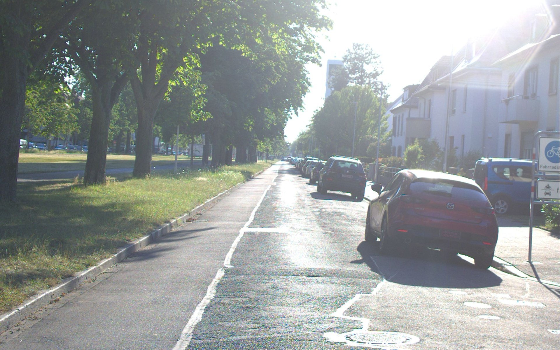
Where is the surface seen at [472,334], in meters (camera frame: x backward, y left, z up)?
(-8.89, -1.73, -1.44)

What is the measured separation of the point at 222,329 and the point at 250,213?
17.6 meters

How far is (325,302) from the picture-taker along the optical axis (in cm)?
1071

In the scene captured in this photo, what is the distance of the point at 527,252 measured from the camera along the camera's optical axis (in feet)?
61.9

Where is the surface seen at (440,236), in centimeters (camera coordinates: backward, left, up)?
(-1537, -250, -99)

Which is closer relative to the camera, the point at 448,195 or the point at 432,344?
the point at 432,344

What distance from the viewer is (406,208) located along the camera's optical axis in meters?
15.6

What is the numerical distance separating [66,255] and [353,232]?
360 inches

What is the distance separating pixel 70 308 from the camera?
1010cm

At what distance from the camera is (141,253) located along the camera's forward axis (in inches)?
623

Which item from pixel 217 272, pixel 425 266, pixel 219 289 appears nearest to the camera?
pixel 219 289

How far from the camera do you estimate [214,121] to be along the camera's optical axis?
59.7 m

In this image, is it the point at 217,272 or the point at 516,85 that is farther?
the point at 516,85

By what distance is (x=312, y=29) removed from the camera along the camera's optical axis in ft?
117

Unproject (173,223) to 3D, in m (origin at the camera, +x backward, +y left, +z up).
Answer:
(-20.92, 2.19, -1.08)

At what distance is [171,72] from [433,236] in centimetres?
2595

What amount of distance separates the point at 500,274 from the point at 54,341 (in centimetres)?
883

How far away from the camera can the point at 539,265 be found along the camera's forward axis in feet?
54.5

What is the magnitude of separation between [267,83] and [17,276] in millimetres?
58566

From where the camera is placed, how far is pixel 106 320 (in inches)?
364

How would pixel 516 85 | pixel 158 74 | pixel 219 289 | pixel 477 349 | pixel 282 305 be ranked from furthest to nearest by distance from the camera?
pixel 516 85
pixel 158 74
pixel 219 289
pixel 282 305
pixel 477 349

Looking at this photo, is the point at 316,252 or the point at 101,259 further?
the point at 316,252

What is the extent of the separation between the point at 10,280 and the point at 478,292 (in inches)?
215
